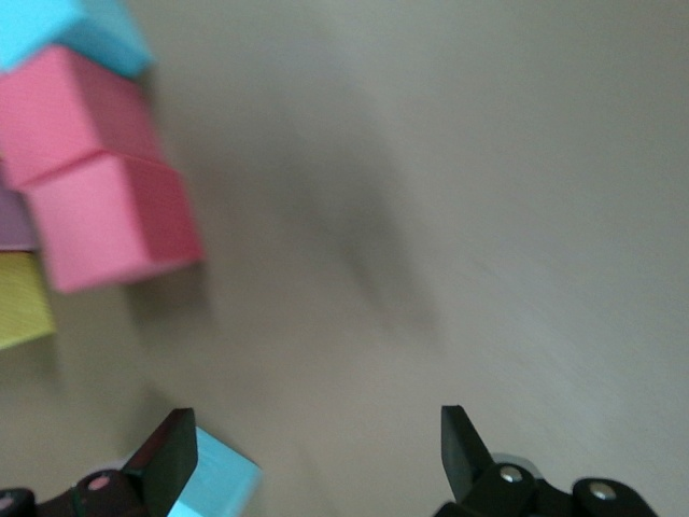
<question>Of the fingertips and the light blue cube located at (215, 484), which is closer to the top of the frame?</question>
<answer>the fingertips</answer>
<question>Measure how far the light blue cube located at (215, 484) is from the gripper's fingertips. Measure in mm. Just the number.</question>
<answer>122</answer>
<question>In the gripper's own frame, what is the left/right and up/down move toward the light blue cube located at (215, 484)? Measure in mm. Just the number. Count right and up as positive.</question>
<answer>(-65, -78)</answer>
